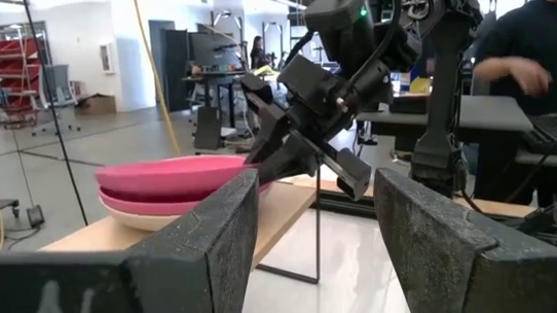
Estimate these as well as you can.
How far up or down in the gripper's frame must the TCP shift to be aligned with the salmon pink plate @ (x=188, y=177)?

9.0 centimetres down

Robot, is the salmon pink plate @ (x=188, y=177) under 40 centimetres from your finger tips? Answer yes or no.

yes

